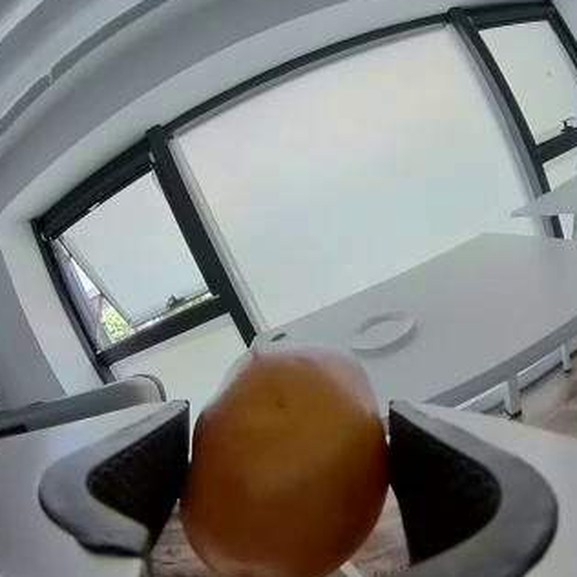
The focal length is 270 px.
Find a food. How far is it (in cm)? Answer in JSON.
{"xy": [289, 464], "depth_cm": 7.6}
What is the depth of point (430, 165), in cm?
117.7
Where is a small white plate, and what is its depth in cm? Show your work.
Pixel: (382, 331)
Edges: (351, 342), (413, 321)
Size in pixels = √((413 − 351)² + (342 − 321)²) = 65 px
Actual size ≈ 13.8 cm
Distance from the camera = focal length × actual size ÷ size in pixels = 270 × 13.8 ÷ 65 = 57.3 cm
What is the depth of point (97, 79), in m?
0.870
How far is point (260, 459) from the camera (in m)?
0.078
